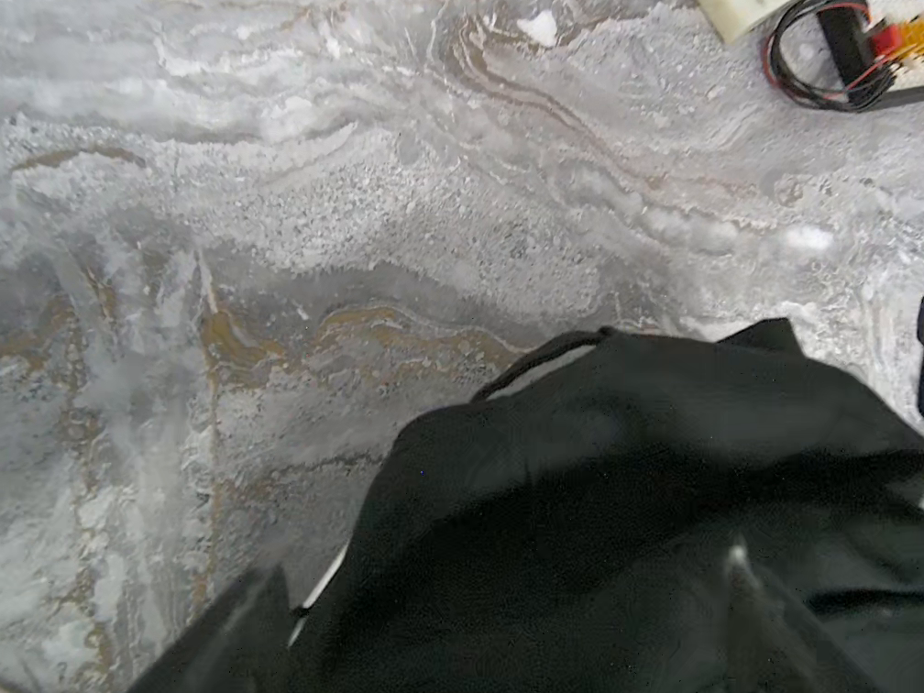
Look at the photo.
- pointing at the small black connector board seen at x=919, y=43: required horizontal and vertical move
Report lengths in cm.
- 25.0 centimetres right, 2.9 centimetres up
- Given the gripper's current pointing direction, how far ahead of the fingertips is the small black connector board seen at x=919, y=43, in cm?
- 32.6 centimetres
